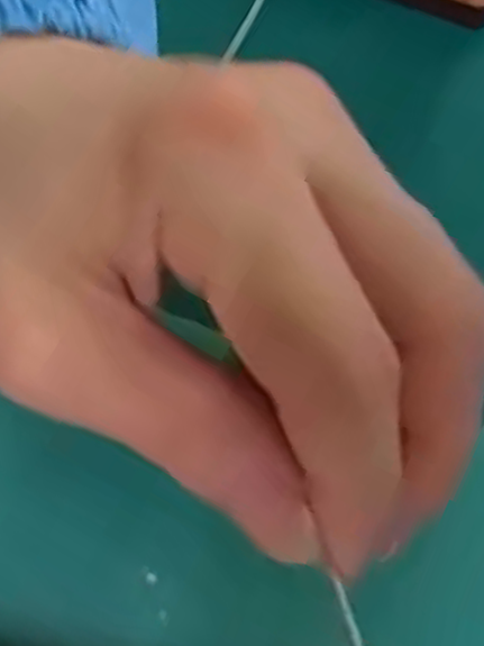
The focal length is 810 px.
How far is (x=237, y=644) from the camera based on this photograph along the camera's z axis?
184 mm

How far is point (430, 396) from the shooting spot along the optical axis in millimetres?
146

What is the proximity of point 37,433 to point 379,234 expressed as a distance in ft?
0.321

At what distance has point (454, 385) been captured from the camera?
0.144 m

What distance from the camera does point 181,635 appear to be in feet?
0.606

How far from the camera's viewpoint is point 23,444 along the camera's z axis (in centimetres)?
19.2

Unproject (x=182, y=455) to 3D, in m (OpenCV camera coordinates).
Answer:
(-0.011, 0.022, 0.148)

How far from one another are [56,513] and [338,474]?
8.3 centimetres

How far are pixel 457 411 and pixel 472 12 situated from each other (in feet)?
0.548

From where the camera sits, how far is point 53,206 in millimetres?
126

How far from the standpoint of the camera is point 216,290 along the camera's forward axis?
126mm

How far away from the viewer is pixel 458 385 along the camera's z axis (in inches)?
5.66

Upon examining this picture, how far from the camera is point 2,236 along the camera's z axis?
5.18 inches

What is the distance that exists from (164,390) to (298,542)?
0.032 meters

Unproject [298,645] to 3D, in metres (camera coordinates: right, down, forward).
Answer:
(0.010, 0.062, 0.182)

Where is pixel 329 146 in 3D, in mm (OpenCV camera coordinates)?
(14, -29, 132)
